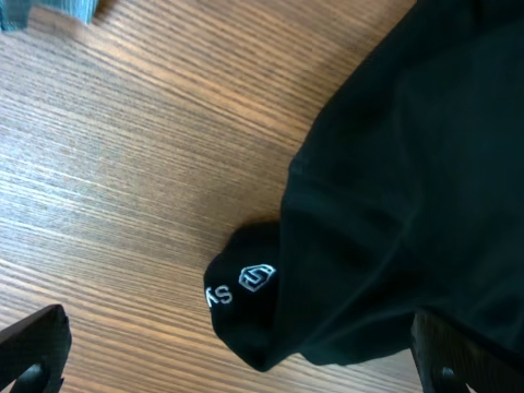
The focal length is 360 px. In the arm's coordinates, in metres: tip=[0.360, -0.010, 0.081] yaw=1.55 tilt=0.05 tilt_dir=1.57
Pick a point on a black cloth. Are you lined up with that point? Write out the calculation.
Black cloth: at (435, 222)
Where the gripper would land: (232, 183)
Error right in the image ≈ 0.107 m
Error up in the image ≈ -0.021 m
Image right, in the arm's axes = (cos(yaw), sin(yaw)) = (cos(1.55), sin(1.55)) = (0.021, 1.000)
Image up, in the arm's axes = (-sin(yaw), cos(yaw)) = (-1.000, 0.021)
Move = error right × image right + error up × image up = 0.107 × (0.021, 1.000) + (-0.021) × (-1.000, 0.021) = (0.023, 0.107) m
Target = tip + move = (0.360, -0.010) + (0.023, 0.107) = (0.383, 0.097) m
Length of the move = √(0.023² + 0.107²) = 0.109 m
Lined up (within 0.02 m)? 0.109 ≥ 0.02, so no
